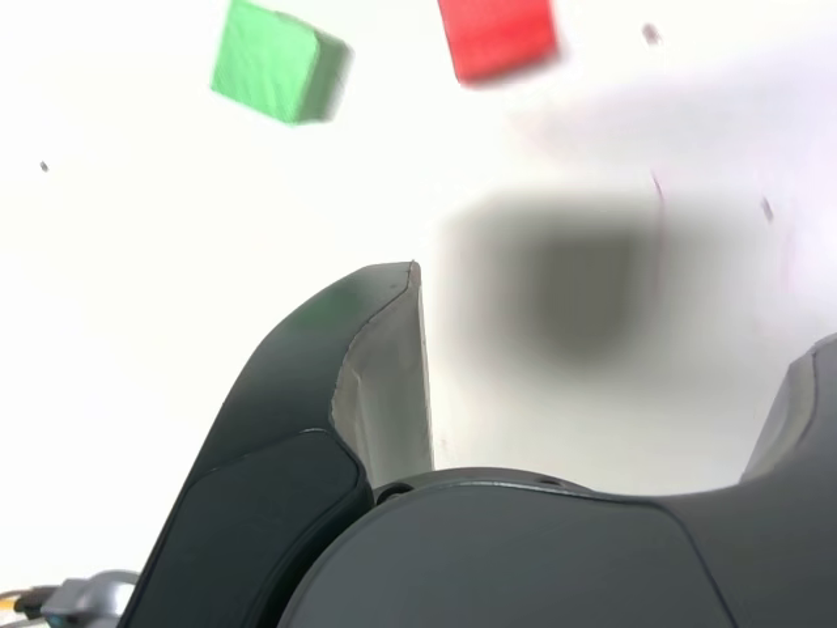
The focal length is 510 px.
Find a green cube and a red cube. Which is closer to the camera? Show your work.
Green cube: at (277, 66), depth ≈ 20.8 cm
Red cube: at (498, 38), depth ≈ 18.8 cm
Depths: 18.8 < 20.8
Answer: red cube
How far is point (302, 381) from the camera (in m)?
0.083
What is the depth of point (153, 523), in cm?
39.6
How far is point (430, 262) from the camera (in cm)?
27.6
